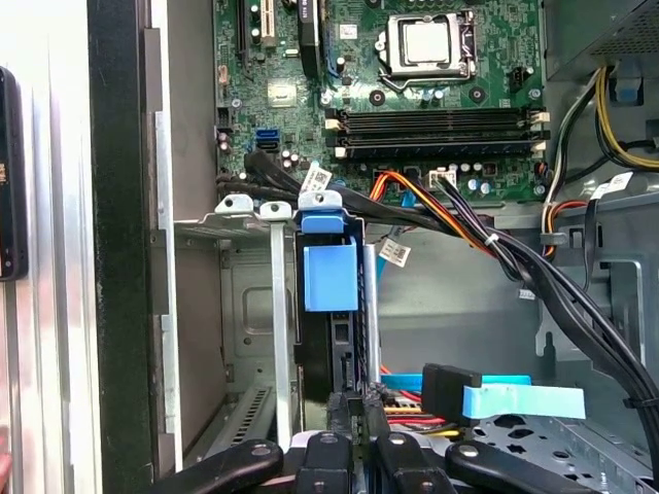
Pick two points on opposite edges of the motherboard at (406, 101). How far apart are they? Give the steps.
True span ≈ 24.3 cm
Opposite edges: (216, 101), (542, 101)
Span in the image = 542 - 216 = 326 px
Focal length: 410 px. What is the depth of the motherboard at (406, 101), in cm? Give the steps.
Depth = focal length · true span / span in the image = 410 · 24.3 / 326 = 30.6 cm
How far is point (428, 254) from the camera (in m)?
0.32
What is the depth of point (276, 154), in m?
0.30
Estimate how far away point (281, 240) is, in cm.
16.4
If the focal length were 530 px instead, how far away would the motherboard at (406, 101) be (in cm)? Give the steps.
Depth = focal length · true span / span in the image = 530 · 24.3 / 326 = 39.5 cm
